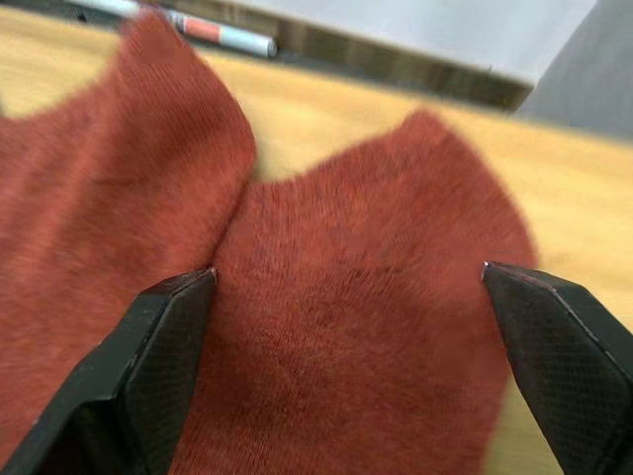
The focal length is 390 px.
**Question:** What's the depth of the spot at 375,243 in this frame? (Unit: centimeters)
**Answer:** 10.6 cm.

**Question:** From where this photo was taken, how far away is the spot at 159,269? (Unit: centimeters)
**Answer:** It's roughly 10.5 cm from the lens.

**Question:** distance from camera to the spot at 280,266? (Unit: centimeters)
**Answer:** About 10.2 cm from the camera.

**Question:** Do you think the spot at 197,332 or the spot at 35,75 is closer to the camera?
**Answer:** The spot at 197,332 is closer to the camera.

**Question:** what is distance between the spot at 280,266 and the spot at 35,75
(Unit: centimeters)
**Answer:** roughly 11.7 cm

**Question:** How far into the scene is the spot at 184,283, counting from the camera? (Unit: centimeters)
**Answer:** Depth: 8.4 cm.

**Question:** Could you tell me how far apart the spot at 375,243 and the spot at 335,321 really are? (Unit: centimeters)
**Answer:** Close to 2.4 cm.

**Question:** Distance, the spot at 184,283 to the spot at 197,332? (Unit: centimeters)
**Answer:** Close to 1.1 cm.

